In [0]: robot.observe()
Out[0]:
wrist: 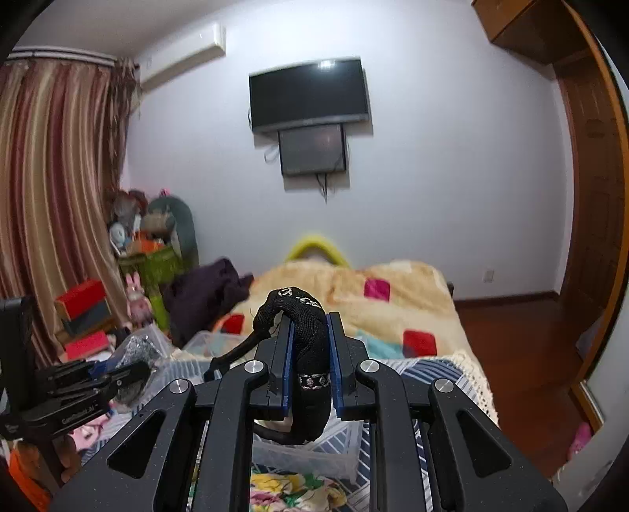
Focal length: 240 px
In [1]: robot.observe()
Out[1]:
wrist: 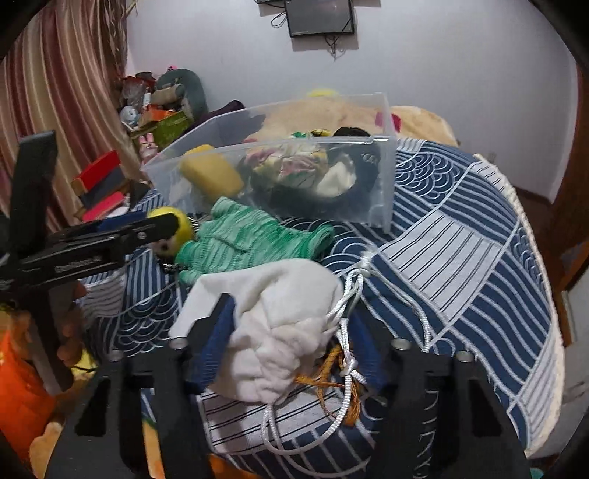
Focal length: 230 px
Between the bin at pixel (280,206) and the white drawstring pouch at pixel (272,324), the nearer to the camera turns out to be the white drawstring pouch.
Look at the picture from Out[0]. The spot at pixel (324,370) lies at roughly 0.11m from the camera.
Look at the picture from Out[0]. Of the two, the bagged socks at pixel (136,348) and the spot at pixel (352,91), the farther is the spot at pixel (352,91).
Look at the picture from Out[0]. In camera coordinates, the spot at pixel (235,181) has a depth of 1.56m.
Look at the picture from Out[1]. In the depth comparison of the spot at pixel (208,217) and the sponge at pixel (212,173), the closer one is the sponge at pixel (212,173).
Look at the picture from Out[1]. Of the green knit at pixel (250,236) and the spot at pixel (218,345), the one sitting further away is the green knit at pixel (250,236).
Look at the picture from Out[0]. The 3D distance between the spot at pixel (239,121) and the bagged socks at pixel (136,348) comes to 1.64m.
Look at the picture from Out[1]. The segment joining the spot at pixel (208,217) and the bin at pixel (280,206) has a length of 0.08m.
